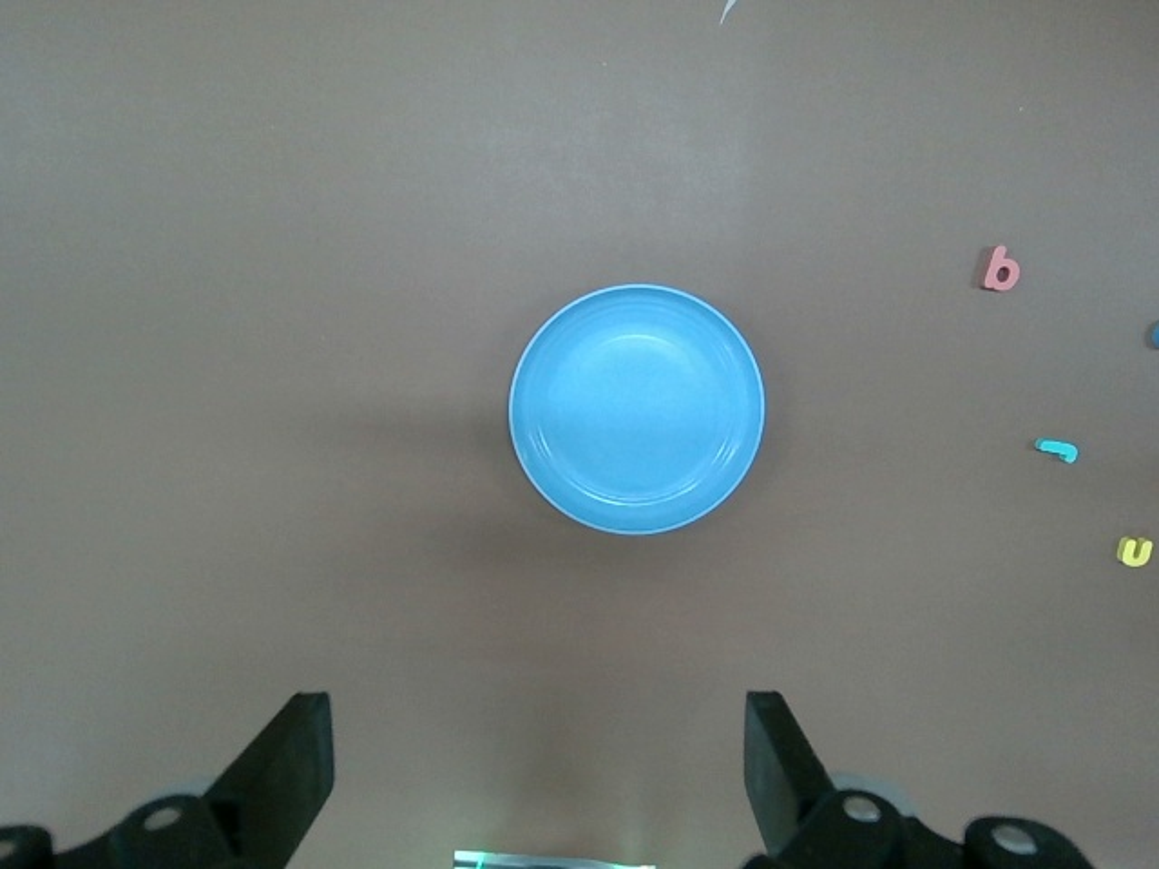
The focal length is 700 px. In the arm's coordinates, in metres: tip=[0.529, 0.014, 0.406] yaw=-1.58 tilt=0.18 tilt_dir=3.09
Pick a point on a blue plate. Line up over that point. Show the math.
Blue plate: at (636, 411)
Going straight down, the gripper lands at: (575, 386)
Offset right in the picture ≈ 0.048 m
Offset up in the picture ≈ -0.022 m
Picture right, in the arm's axes = (cos(yaw), sin(yaw)) = (cos(-1.58), sin(-1.58)) = (-0.009, -1.000)
Picture up, in the arm's axes = (-sin(yaw), cos(yaw)) = (1.000, -0.009)
Move = offset right × picture right + offset up × picture up = 0.048 × (-0.009, -1.000) + (-0.022) × (1.000, -0.009) = (-0.022, -0.048) m
Target = tip + move = (0.529, 0.014) + (-0.022, -0.048) = (0.507, -0.034) m
Length of the move = √((-0.022)² + (-0.048)²) = 0.053 m
Lined up before moving (within 0.02 m)? 0.053 ≥ 0.02, so no
